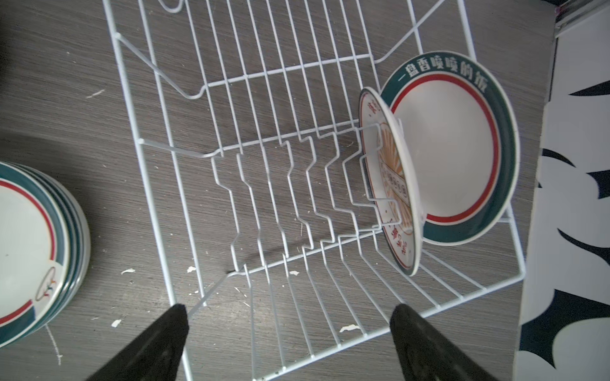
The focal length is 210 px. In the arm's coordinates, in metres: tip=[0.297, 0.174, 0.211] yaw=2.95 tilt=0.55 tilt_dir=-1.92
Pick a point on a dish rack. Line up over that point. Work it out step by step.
Dish rack: pixel (340, 251)
Spot straight below the gripper: (280, 243)
Error right in the picture ~ 0.084 m
Error up in the picture ~ -0.012 m
Picture right, in the arm's axes = (cos(yaw), sin(yaw)) = (cos(2.95), sin(2.95)) = (-0.982, 0.190)
Picture up, in the arm's axes = (-sin(yaw), cos(yaw)) = (-0.190, -0.982)
Move = error right * picture right + error up * picture up = 0.084 * (-0.982, 0.190) + (-0.012) * (-0.190, -0.982) = (-0.080, 0.028) m
New position = tip + move = (0.297, 0.174) + (-0.080, 0.028) = (0.217, 0.202) m
Length of the move = sqrt((-0.080)**2 + 0.028**2) = 0.085 m
Lined up already (within 0.02 m)? 0.085 >= 0.02, so no
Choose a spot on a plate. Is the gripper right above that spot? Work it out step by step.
Plate: pixel (448, 99)
Spot straight below the gripper: (280, 243)
Error right in the picture ~ 0.146 m
Error up in the picture ~ 0.136 m
Picture right, in the arm's axes = (cos(yaw), sin(yaw)) = (cos(2.95), sin(2.95)) = (-0.982, 0.190)
Picture up, in the arm's axes = (-sin(yaw), cos(yaw)) = (-0.190, -0.982)
Move = error right * picture right + error up * picture up = 0.146 * (-0.982, 0.190) + 0.136 * (-0.190, -0.982) = (-0.169, -0.106) m
New position = tip + move = (0.297, 0.174) + (-0.169, -0.106) = (0.128, 0.068) m
Length of the move = sqrt((-0.169)**2 + (-0.106)**2) = 0.199 m
Lined up (within 0.02 m)? 0.199 >= 0.02, so no
